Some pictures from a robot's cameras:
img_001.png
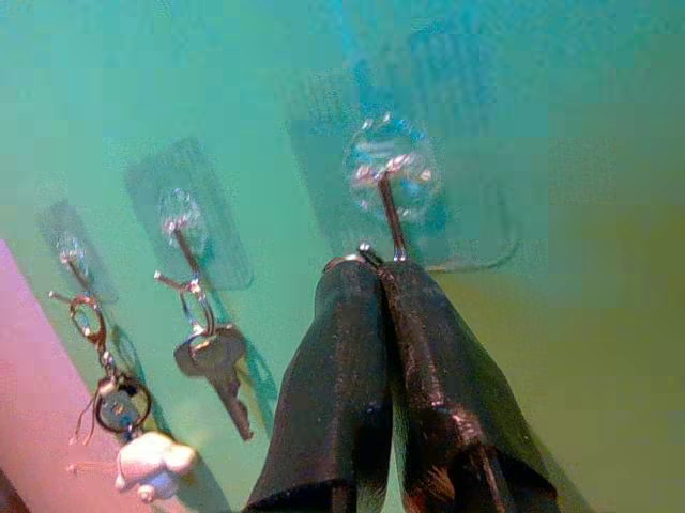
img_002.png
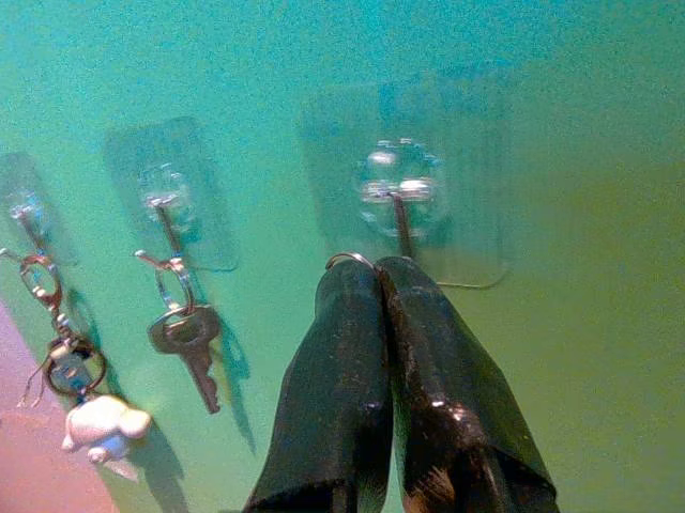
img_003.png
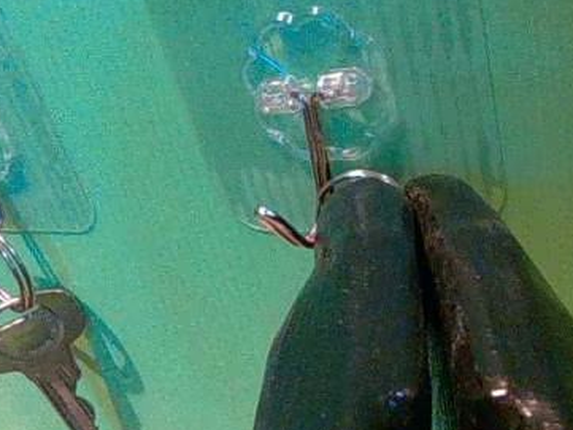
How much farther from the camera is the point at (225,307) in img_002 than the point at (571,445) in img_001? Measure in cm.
5.3 centimetres.
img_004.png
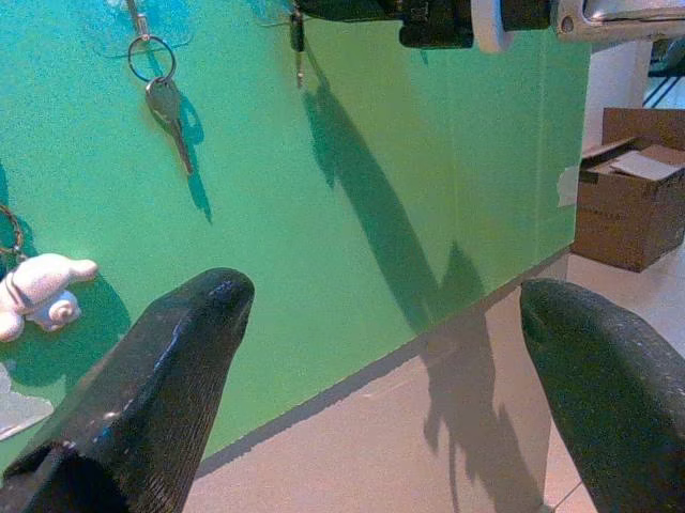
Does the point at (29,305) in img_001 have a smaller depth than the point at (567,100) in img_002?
No.
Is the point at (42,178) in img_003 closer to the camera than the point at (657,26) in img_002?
No.
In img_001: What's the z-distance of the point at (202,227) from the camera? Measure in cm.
15.8 centimetres.
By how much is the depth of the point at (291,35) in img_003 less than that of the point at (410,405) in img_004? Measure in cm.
35.0 centimetres.
